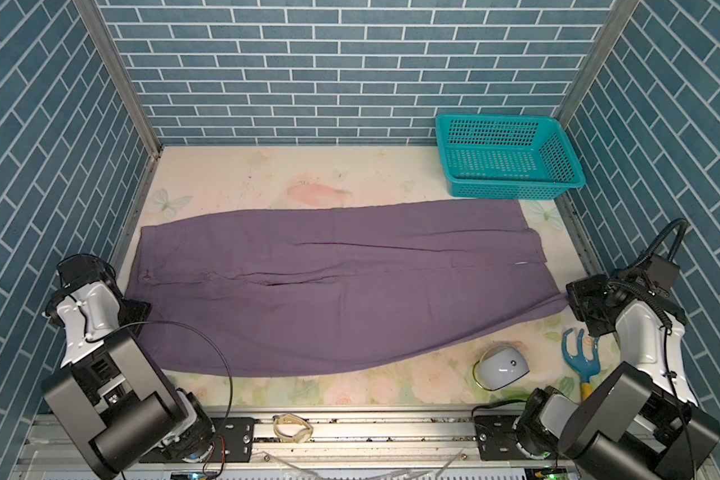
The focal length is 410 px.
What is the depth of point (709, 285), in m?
0.731
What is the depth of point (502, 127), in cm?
119.3
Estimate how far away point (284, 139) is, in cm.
126.1
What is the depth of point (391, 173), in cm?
117.9
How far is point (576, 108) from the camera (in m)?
1.134
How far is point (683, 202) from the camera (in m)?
0.790
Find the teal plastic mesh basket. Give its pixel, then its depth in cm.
(480, 156), 121.7 cm
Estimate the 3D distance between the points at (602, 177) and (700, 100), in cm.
30.2
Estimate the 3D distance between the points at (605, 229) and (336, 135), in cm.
75.3
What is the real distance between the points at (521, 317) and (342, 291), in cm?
37.5
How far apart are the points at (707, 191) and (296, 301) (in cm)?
81.3
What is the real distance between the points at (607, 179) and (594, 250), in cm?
19.2
